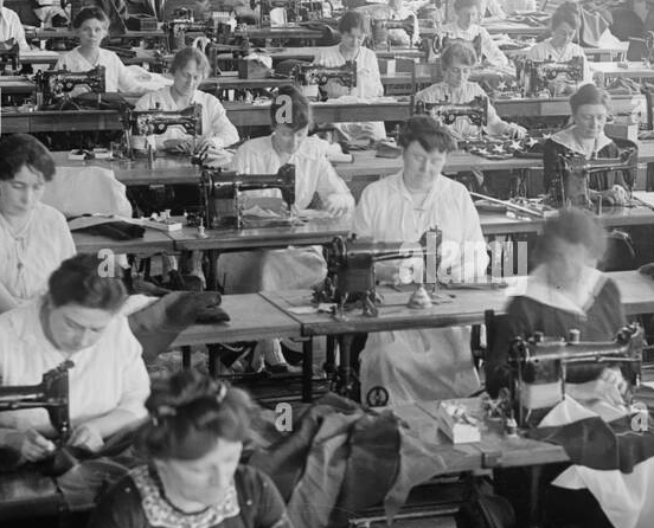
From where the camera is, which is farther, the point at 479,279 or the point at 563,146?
the point at 563,146

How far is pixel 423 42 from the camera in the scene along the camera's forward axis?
1353 centimetres

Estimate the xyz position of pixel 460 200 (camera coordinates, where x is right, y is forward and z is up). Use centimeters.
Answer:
(51, 691, 24)

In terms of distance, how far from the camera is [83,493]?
4.39m

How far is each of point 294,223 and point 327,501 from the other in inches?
107

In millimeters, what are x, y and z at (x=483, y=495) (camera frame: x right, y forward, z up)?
(424, 4859, -627)

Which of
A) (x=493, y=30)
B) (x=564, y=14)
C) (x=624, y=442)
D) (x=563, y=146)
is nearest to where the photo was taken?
(x=624, y=442)

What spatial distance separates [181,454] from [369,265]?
2.48 meters

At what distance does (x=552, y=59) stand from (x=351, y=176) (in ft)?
13.0

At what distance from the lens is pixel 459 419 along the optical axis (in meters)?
4.96

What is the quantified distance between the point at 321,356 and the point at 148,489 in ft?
13.6

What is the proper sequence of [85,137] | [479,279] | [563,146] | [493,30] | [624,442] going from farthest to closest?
[493,30] → [85,137] → [563,146] → [479,279] → [624,442]

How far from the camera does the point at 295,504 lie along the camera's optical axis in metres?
4.74

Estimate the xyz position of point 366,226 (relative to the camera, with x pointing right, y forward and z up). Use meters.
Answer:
(0.15, 6.90, 0.14)

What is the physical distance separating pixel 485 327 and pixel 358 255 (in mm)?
653

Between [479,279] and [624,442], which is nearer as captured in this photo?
[624,442]

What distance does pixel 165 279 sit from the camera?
778 cm

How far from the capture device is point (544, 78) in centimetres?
1152

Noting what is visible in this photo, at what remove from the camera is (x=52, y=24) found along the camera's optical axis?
14.6 meters

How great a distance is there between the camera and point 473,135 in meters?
9.52

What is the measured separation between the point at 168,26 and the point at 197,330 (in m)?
7.53

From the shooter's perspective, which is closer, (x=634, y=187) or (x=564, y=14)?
(x=634, y=187)

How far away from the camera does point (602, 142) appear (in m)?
8.15
